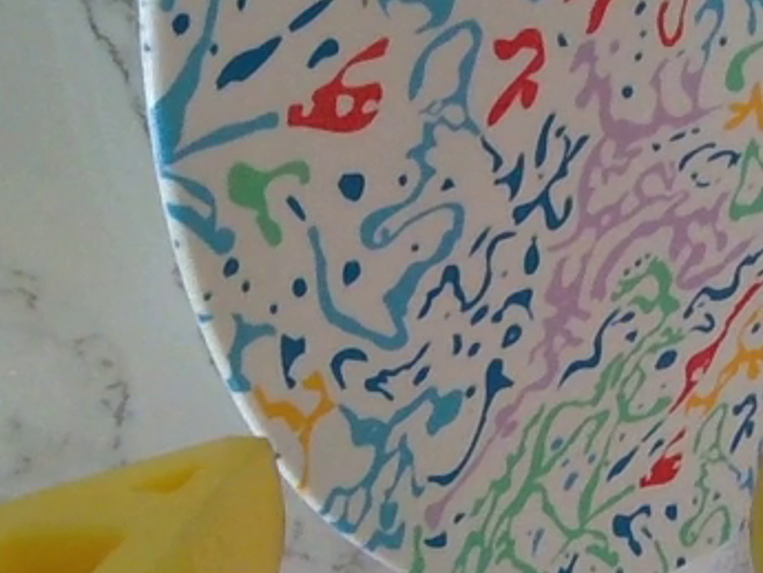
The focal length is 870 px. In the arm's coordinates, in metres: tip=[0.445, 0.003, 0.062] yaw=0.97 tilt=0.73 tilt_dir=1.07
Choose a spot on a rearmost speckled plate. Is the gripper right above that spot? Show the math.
Rearmost speckled plate: at (607, 43)
Going straight down, the gripper lands at: (348, 344)
Gap right in the picture ~ 0.050 m
Gap up in the picture ~ 0.033 m
Picture right, in the arm's axes = (cos(yaw), sin(yaw)) = (cos(0.97), sin(0.97)) = (0.565, 0.825)
Picture up, in the arm's axes = (-sin(yaw), cos(yaw)) = (-0.825, 0.565)
Move = gap right * picture right + gap up * picture up = 0.050 * (0.565, 0.825) + 0.033 * (-0.825, 0.565) = (0.001, 0.060) m
Target = tip + move = (0.445, 0.003) + (0.001, 0.060) = (0.446, 0.063) m
Length of the move = sqrt(0.001**2 + 0.060**2) = 0.060 m
Lined up (within 0.02 m)? 0.060 >= 0.02, so no
